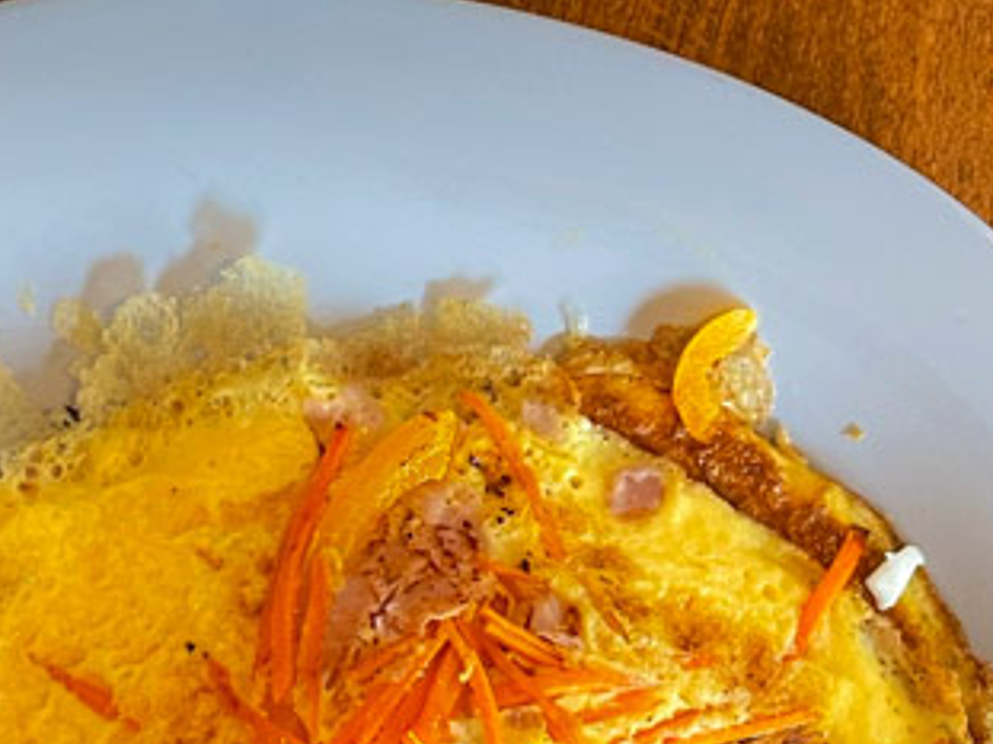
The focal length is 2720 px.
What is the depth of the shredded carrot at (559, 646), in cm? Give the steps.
Edges: (479, 610), (626, 684)
Actual size ≈ 2.4 cm
Apparent size = √((626 − 479)² + (684 − 610)²) = 165 px
Distance from the camera = focal length × actual size / apparent size = 2720 × 2.4 / 165 = 39.6 cm
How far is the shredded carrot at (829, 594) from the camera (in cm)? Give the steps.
Edges: (862, 536), (785, 658)
Actual size ≈ 2.2 cm
Apparent size = √((862 − 785)² + (658 − 536)²) = 144 px
Distance from the camera = focal length × actual size / apparent size = 2720 × 2.2 / 144 = 41.6 cm
